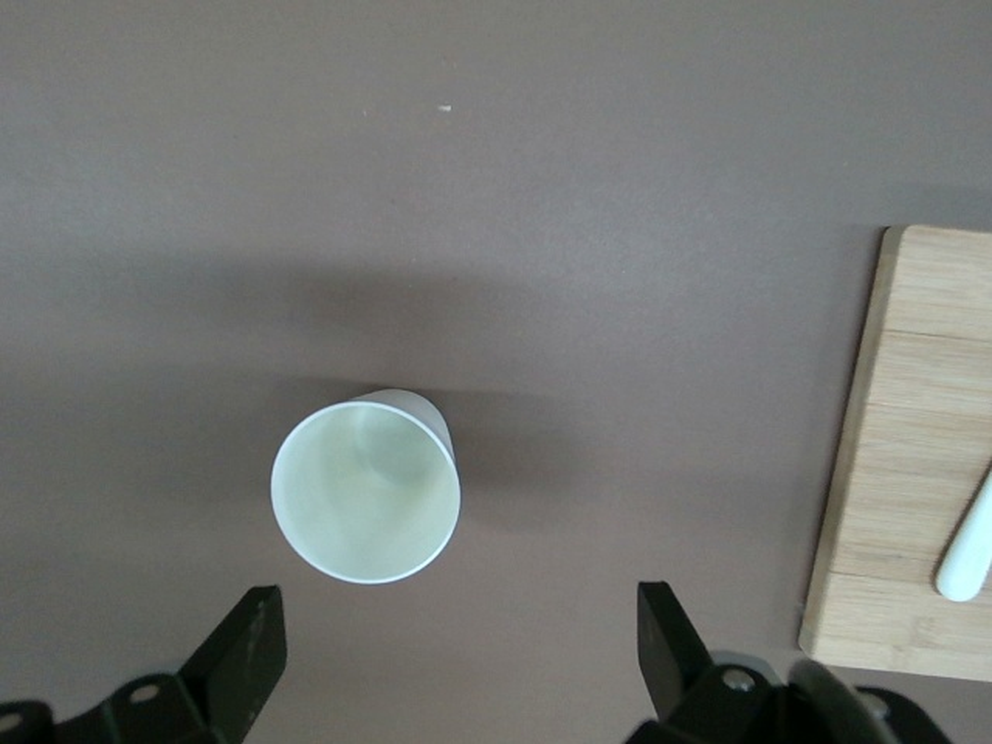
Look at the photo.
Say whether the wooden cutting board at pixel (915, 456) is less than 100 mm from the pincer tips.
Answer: No.
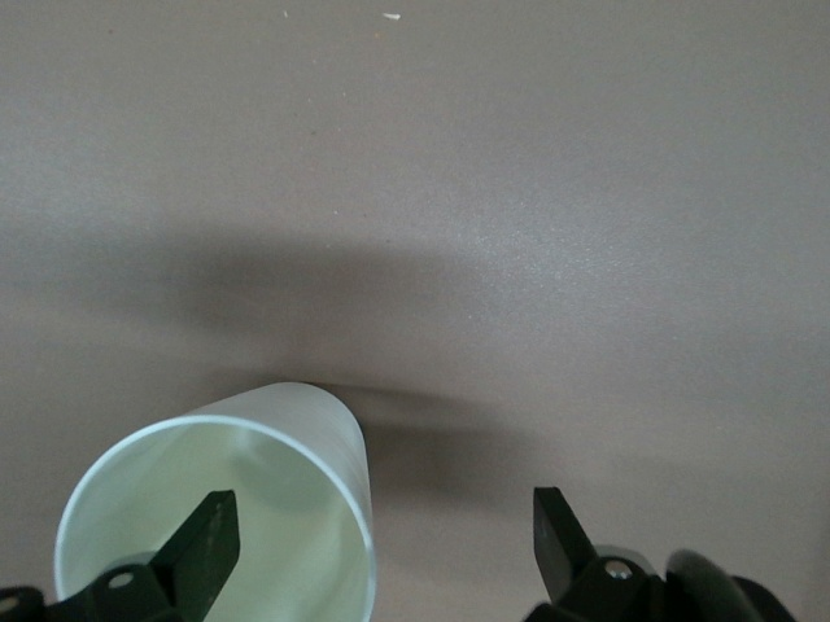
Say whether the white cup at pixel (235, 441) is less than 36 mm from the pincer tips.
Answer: No.
